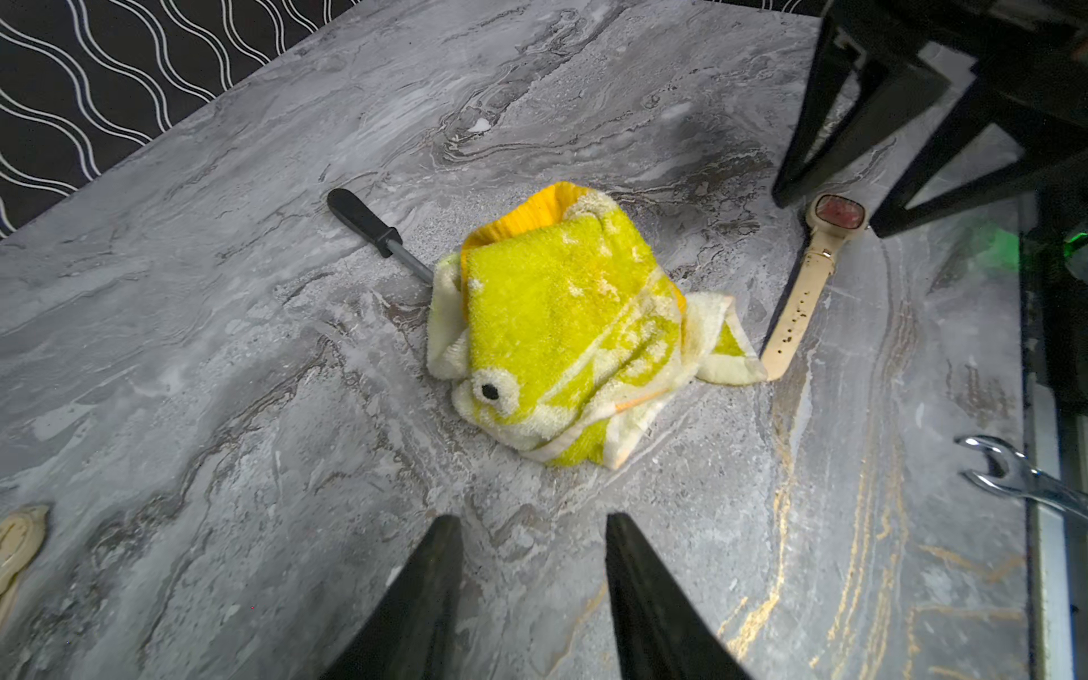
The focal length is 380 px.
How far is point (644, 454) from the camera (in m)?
0.202
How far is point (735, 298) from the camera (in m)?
0.243
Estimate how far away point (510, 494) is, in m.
0.197
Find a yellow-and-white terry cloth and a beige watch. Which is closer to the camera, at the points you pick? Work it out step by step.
Yellow-and-white terry cloth: at (568, 338), depth ≈ 17.0 cm
Beige watch: at (836, 216), depth ≈ 25.5 cm
Depths: 17.0 < 25.5
Closer to the camera: yellow-and-white terry cloth
